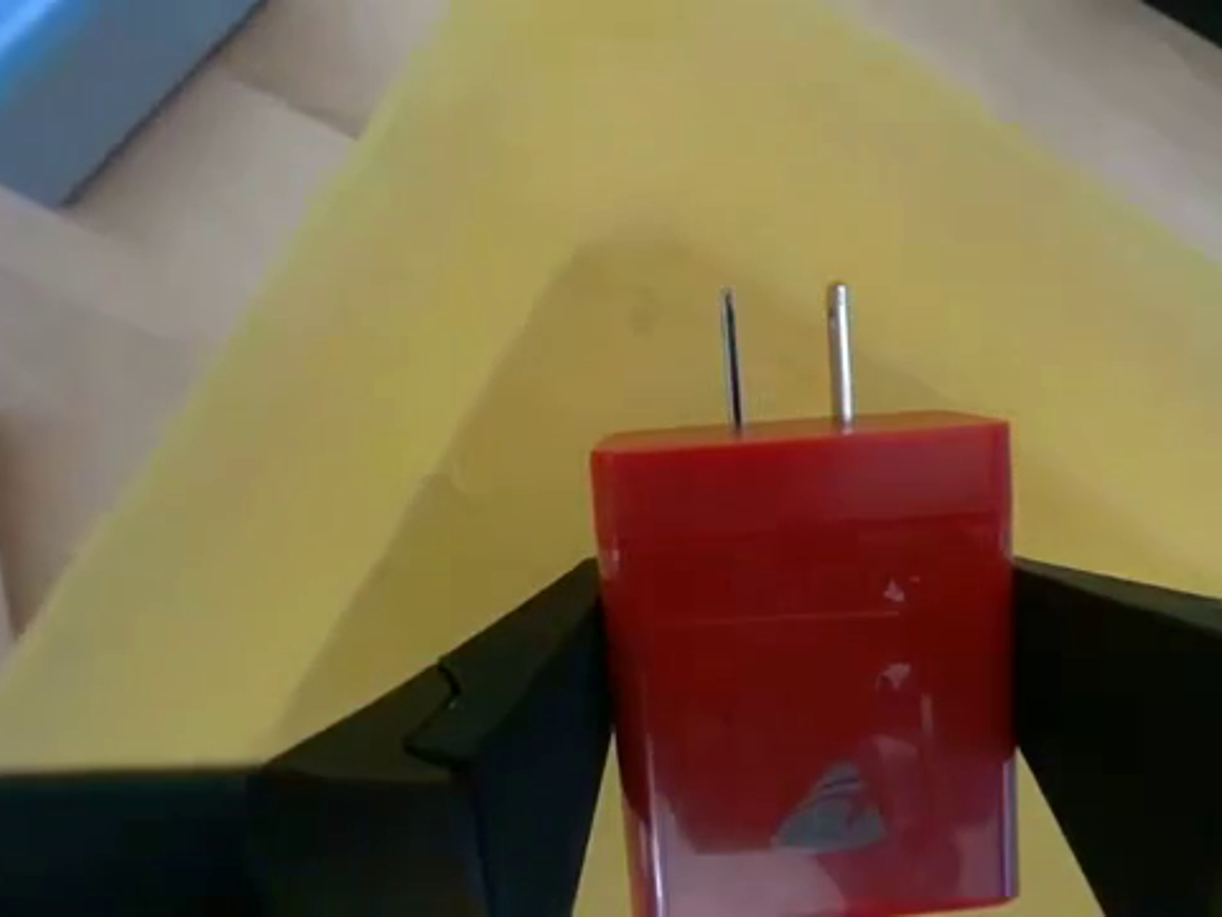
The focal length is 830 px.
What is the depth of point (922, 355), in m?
0.15
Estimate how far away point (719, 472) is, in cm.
8.9
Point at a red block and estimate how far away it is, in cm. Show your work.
Position in the image: (805, 612)
Endpoints: (613, 669), (1010, 662)
Span in the image = √((1010 - 613)² + (669 - 662)²) = 397 px
Real span ≈ 4.4 cm
Depth = focal length × real span / span in the image = 830 × 4.4 / 397 = 9.2 cm
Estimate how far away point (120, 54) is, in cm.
12.5
